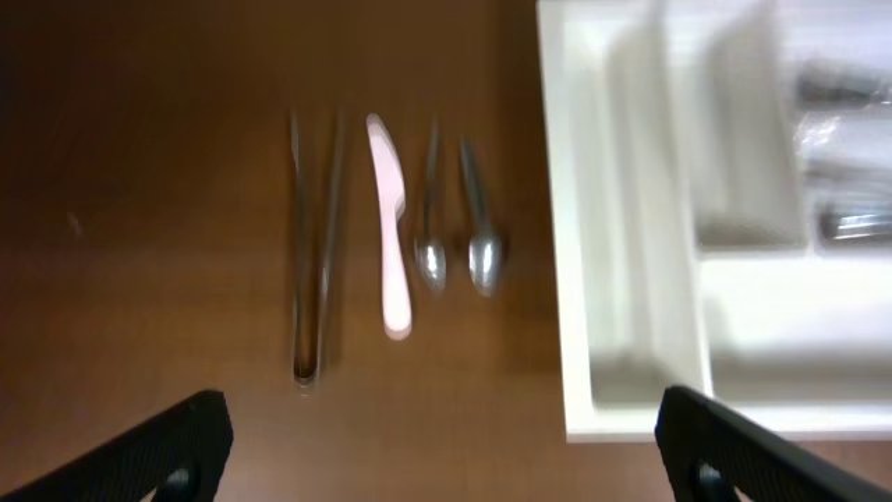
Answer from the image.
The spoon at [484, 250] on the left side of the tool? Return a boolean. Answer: false
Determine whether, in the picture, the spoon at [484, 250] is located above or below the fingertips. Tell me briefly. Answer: The spoon at [484, 250] appears above the fingertips in the picture.
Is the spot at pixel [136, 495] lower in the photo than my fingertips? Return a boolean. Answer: True.
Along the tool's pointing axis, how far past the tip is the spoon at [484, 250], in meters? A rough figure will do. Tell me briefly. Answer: 0.25m ahead.
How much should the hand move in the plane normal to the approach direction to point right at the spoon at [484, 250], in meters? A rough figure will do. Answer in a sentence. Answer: It's 0.03m right and 0.08m down.
